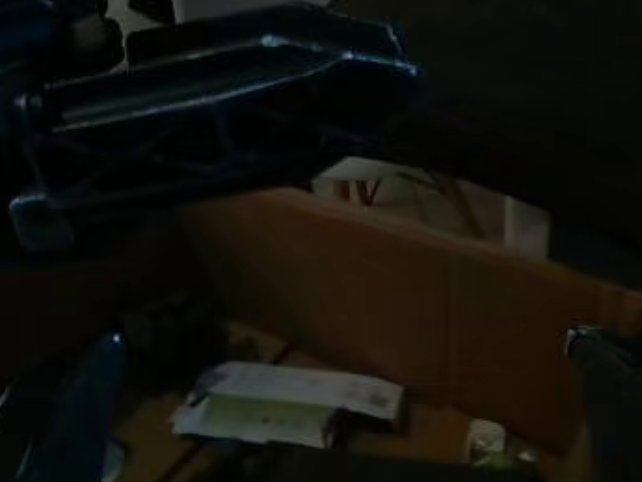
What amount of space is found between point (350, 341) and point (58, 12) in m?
0.49

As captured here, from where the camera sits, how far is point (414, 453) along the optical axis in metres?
0.55

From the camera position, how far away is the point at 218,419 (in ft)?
1.92

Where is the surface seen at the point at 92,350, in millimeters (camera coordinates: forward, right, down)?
(95, -29, 14)

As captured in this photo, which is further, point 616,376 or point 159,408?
point 159,408

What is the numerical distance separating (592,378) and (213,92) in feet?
0.22

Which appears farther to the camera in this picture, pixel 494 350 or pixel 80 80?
pixel 494 350

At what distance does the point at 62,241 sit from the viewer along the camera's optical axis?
13.4 cm

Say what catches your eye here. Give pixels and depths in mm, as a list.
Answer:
- white printed paper wrapper (285,401): 588 mm

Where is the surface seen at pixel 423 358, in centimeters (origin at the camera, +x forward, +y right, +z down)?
(56.4, 7.6, 8.7)

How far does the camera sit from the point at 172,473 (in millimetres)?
559

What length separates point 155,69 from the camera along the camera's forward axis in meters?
0.12

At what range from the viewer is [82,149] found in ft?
0.39

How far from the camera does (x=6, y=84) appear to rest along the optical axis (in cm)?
12.5

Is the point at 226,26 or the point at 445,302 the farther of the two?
the point at 445,302

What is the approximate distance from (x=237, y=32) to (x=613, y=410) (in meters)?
0.08

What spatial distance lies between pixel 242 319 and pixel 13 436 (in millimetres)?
613

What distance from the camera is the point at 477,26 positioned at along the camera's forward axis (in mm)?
490
